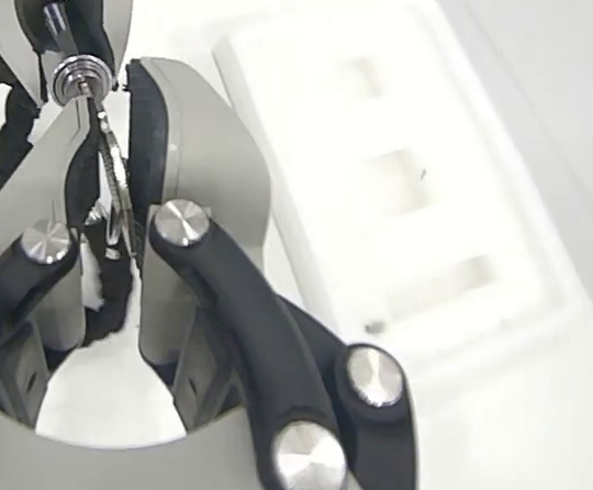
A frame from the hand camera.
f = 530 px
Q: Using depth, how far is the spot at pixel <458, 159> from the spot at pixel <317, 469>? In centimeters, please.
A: 45
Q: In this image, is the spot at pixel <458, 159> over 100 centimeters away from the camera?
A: Nope.
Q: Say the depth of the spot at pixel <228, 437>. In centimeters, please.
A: 7
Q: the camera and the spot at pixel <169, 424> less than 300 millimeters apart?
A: Nope.
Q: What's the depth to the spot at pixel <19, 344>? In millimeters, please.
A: 78
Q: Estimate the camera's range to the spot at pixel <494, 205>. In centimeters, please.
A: 49
